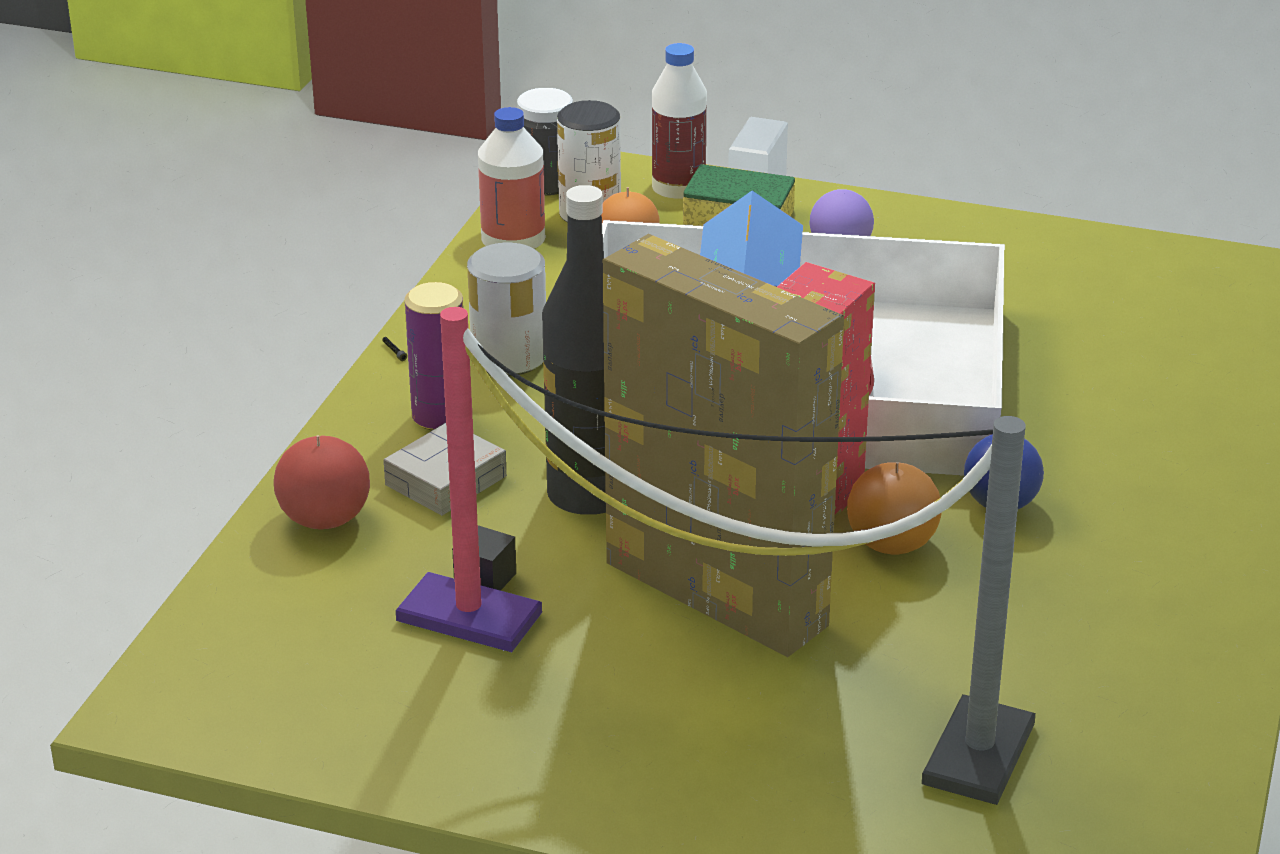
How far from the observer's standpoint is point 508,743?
1964mm

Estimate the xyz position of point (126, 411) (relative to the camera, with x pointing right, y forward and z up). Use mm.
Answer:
(-785, 3830, 24)

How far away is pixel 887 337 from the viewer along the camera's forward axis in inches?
97.15

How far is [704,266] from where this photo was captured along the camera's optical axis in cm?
198.4

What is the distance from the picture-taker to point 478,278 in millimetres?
2363

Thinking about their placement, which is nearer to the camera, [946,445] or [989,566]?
[989,566]

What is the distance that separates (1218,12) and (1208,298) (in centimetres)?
268.4

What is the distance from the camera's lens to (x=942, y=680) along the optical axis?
2027 mm

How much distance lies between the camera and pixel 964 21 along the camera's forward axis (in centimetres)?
502.2

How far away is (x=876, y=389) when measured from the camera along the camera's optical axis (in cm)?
238.8

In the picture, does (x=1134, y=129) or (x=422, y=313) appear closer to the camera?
(x=422, y=313)

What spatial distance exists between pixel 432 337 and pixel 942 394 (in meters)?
0.490

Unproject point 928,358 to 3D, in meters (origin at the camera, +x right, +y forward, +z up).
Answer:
(0.280, 2.435, 0.067)

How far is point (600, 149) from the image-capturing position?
2608 mm

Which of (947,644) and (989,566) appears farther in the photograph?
(947,644)

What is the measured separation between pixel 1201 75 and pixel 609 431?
9.911ft

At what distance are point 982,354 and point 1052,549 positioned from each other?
1.045 feet

